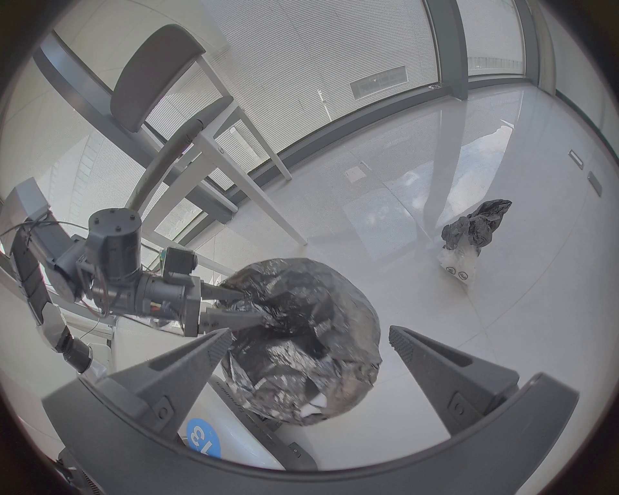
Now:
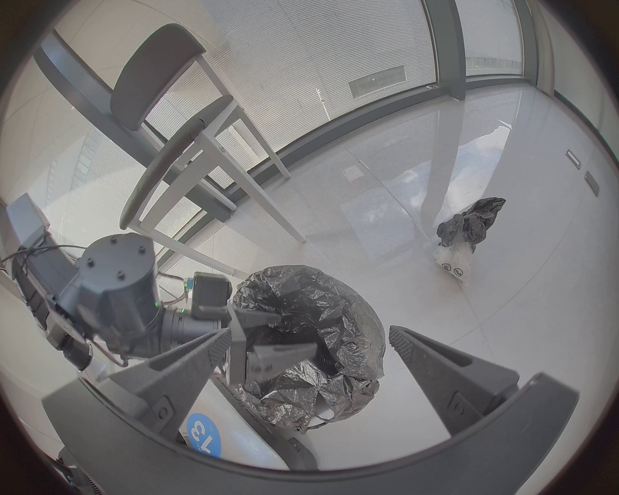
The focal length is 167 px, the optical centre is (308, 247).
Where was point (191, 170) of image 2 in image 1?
[191, 171]
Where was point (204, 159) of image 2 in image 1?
[203, 160]
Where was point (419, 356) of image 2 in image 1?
on the gripper
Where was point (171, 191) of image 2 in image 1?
[171, 192]
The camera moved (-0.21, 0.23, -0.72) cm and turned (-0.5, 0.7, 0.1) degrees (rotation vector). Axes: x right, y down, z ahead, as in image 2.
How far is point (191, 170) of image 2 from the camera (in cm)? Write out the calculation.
Same point in image 1: (191, 171)
Lens distortion: too large to triangulate
Depth by eye ~ 27.7 cm
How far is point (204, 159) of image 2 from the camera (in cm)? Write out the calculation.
Same point in image 1: (203, 160)
Lens distortion: too large to triangulate
Depth by eye ~ 26.6 cm
